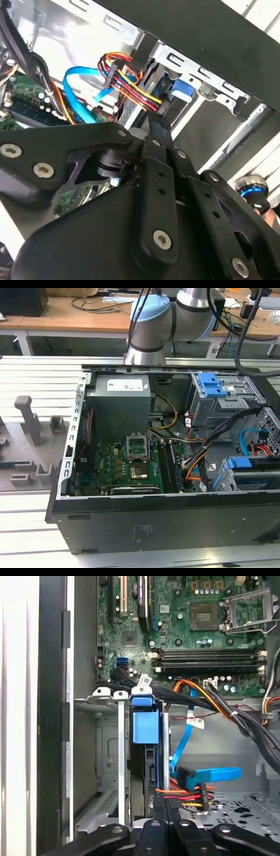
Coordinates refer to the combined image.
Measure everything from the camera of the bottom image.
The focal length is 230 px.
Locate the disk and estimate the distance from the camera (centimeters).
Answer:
(143, 729), 19.3 centimeters

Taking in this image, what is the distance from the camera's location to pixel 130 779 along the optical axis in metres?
0.197

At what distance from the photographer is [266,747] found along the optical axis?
22.5cm

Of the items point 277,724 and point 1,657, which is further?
point 1,657

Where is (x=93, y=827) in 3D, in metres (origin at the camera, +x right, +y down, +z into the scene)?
(-0.041, 0.097, 0.203)

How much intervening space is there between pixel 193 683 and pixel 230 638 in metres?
0.103

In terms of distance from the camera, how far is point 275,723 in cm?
28.4

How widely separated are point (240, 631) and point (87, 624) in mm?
213

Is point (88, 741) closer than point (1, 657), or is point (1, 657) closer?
point (88, 741)

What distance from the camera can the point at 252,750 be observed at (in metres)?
0.335

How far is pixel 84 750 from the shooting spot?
0.948 feet

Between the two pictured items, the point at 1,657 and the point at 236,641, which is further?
the point at 1,657

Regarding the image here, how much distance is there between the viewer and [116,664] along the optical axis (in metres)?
0.335

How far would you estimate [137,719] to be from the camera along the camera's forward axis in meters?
0.194

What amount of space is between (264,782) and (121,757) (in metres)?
0.248

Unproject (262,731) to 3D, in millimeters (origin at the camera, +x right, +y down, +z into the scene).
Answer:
(133, 17, 244)

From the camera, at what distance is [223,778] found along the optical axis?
6.78 inches

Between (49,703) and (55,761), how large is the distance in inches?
1.78
